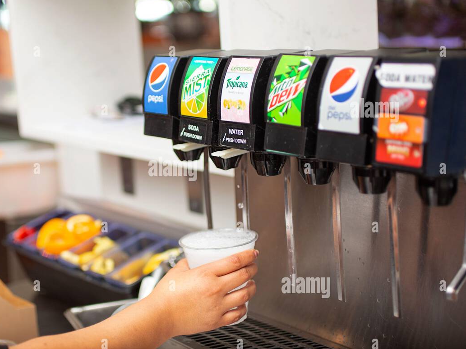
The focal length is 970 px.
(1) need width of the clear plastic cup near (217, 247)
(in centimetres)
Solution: 9.7 cm.
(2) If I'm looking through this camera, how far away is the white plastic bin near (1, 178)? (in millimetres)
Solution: 2226 mm.
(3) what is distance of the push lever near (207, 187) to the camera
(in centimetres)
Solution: 134.2 cm.
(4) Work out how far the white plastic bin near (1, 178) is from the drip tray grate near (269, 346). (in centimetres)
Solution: 106.8 cm.
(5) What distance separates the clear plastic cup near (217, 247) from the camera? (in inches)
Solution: 48.3 in.
